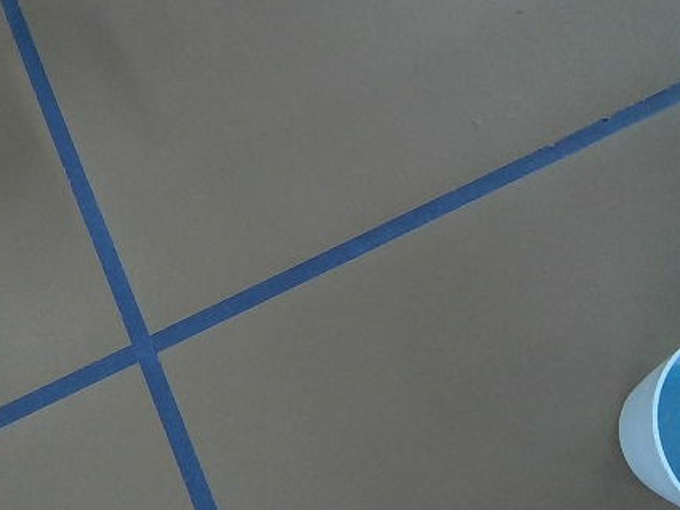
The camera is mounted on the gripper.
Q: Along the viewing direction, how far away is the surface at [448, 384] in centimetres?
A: 36.2 centimeters
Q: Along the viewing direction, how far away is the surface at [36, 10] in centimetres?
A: 43.2 centimeters
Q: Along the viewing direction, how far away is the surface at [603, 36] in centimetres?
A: 40.2 centimeters
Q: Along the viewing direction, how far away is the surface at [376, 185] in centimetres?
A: 39.0 centimeters
